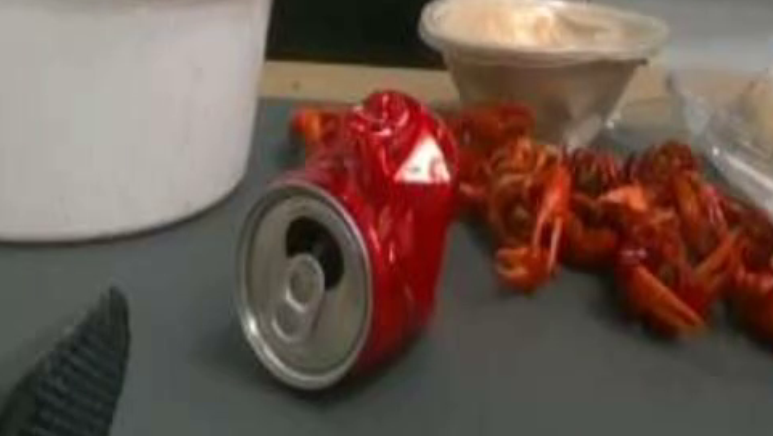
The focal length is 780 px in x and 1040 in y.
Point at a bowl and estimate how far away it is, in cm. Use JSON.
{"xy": [561, 58], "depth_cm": 42.9}
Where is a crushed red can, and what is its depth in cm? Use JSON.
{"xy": [343, 243], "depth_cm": 25.3}
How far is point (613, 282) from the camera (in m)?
0.366
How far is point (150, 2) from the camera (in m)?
0.316
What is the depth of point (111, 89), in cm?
32.2
